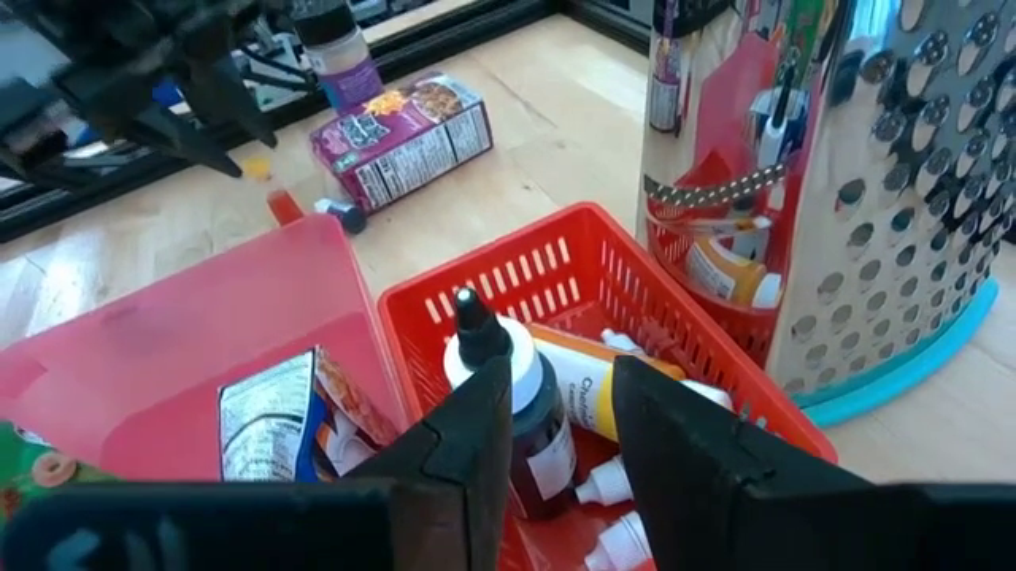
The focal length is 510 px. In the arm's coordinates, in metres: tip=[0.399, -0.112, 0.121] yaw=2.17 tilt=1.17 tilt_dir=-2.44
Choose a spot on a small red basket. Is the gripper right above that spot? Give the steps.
Small red basket: at (565, 275)
Where the gripper would land: (603, 541)
Error right in the image ≈ -0.002 m
Error up in the image ≈ 0.121 m
Image right, in the arm's axes = (cos(yaw), sin(yaw)) = (cos(2.17), sin(2.17)) = (-0.564, 0.826)
Image up, in the arm's axes = (-sin(yaw), cos(yaw)) = (-0.826, -0.564)
Move = error right × image right + error up × image up = -0.002 × (-0.564, 0.826) + 0.121 × (-0.826, -0.564) = (-0.099, -0.070) m
New position = tip + move = (0.399, -0.112) + (-0.099, -0.070) = (0.300, -0.182) m
Distance to move = √((-0.099)² + (-0.070)²) = 0.121 m
Lined up (within 0.02 m)? 0.121 ≥ 0.02, so no
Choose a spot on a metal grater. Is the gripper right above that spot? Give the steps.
Metal grater: at (905, 61)
Where the gripper would land: (603, 541)
Error right in the image ≈ 0.086 m
Error up in the image ≈ 0.051 m
Image right, in the arm's axes = (cos(yaw), sin(yaw)) = (cos(2.17), sin(2.17)) = (-0.564, 0.826)
Image up, in the arm's axes = (-sin(yaw), cos(yaw)) = (-0.826, -0.564)
Move = error right × image right + error up × image up = 0.086 × (-0.564, 0.826) + 0.051 × (-0.826, -0.564) = (-0.091, 0.042) m
New position = tip + move = (0.399, -0.112) + (-0.091, 0.042) = (0.308, -0.070) m
Distance to move = √((-0.091)² + 0.042²) = 0.100 m
Lined up (within 0.02 m)? 0.100 ≥ 0.02, so no
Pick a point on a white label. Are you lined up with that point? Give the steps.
White label: at (718, 283)
Where the gripper would land: (603, 541)
Error right in the image ≈ 0.053 m
Error up in the image ≈ 0.064 m
Image right, in the arm's axes = (cos(yaw), sin(yaw)) = (cos(2.17), sin(2.17)) = (-0.564, 0.826)
Image up, in the arm's axes = (-sin(yaw), cos(yaw)) = (-0.826, -0.564)
Move = error right × image right + error up × image up = 0.053 × (-0.564, 0.826) + 0.064 × (-0.826, -0.564) = (-0.083, 0.008) m
New position = tip + move = (0.399, -0.112) + (-0.083, 0.008) = (0.316, -0.104) m
Distance to move = √((-0.083)² + 0.008²) = 0.083 m
Lined up (within 0.02 m)? 0.083 ≥ 0.02, so no
